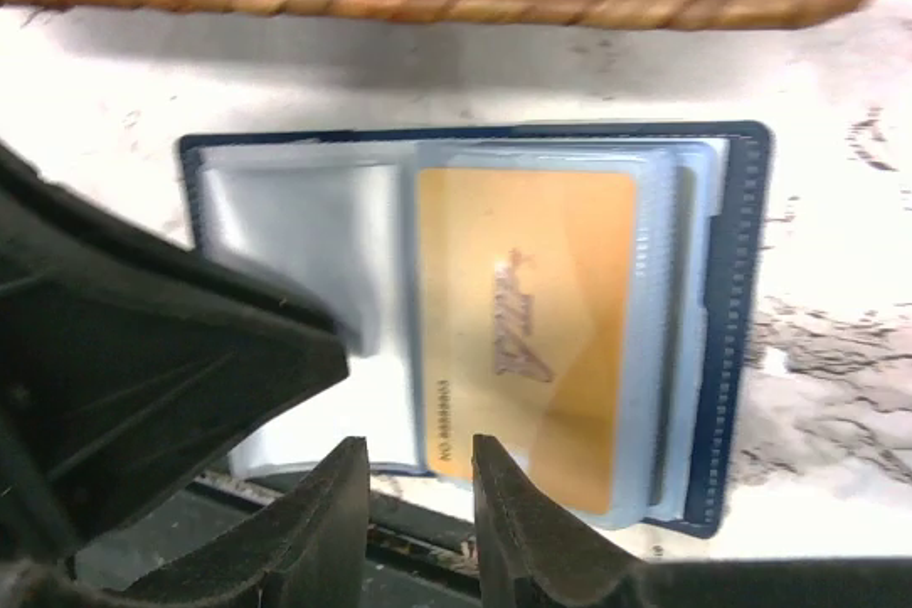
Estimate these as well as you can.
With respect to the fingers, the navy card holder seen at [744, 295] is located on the right.
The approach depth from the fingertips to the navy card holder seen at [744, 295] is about 2.7 cm.
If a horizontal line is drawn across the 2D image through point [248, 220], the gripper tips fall below it.
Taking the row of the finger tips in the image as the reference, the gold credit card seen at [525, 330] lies above it.
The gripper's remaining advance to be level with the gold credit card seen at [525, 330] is 3.1 cm.
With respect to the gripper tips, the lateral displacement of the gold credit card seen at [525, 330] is 2.6 cm to the right.
